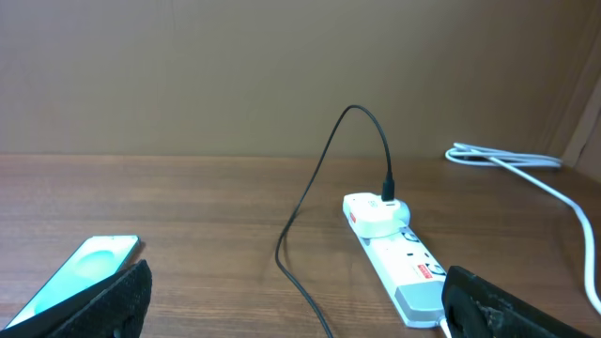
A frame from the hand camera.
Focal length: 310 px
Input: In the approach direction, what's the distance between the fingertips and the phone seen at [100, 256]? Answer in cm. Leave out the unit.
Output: 20.6
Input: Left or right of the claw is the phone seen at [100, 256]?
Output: left
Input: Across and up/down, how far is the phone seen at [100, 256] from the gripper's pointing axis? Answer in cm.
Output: left 23.3 and down 17.1
